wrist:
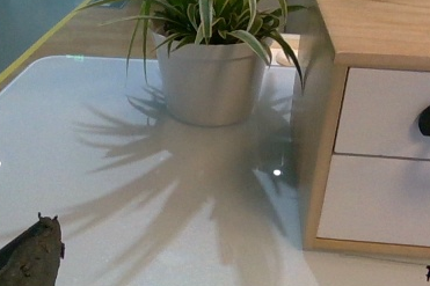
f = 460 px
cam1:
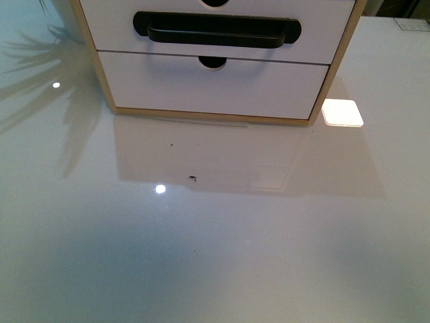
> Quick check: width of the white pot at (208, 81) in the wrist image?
Approximately 13.9 centimeters.
